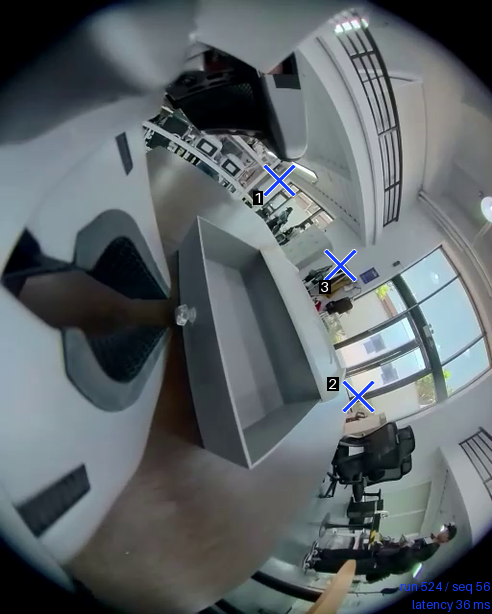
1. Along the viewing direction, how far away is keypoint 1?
It's roughly 5.07 m from the lens.
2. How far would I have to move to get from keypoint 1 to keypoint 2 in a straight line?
roughly 8.68 m
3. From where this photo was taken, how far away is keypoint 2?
3.10 m from the camera.
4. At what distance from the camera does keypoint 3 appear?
I'd estimate 3.53 m.
